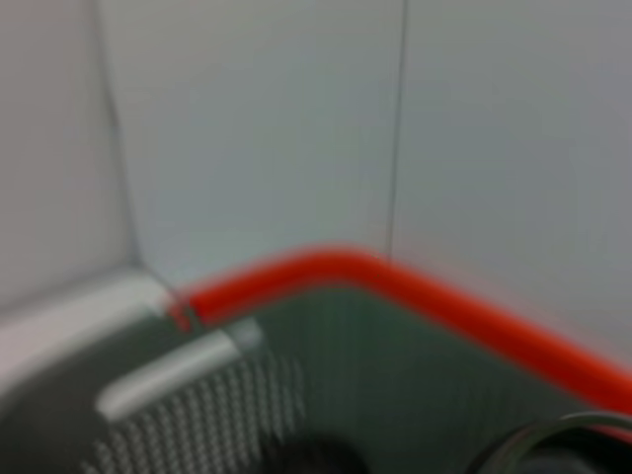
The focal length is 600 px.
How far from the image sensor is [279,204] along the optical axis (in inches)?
21.14

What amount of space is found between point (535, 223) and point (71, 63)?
49.8cm

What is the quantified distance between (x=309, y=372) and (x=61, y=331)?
328mm

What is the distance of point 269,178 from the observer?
1.764ft

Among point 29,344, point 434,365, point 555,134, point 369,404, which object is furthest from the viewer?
point 29,344

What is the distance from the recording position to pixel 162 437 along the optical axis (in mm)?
384

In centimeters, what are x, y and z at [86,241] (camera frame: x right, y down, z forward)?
(-28.2, 0.2, 71.8)

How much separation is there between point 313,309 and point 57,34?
40.6cm

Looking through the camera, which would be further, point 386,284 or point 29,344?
point 29,344

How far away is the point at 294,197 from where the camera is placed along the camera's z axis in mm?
517

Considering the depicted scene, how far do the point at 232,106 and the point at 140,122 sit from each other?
0.524 ft

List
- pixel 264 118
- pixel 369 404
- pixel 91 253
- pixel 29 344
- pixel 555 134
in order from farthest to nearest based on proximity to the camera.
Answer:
pixel 91 253 → pixel 29 344 → pixel 264 118 → pixel 369 404 → pixel 555 134

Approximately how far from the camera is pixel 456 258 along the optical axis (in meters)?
0.389

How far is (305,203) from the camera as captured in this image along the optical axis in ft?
1.663

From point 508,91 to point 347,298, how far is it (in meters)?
0.166

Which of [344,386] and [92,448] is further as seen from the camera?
[344,386]

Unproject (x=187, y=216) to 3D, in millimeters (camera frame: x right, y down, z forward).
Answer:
(-148, -25, 656)

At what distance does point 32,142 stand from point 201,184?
18.5 centimetres

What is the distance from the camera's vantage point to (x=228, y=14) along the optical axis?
0.505 m

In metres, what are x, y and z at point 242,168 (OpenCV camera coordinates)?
(-0.075, -0.067, 0.563)

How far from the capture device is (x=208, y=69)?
0.562 meters

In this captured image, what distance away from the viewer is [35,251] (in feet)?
2.245
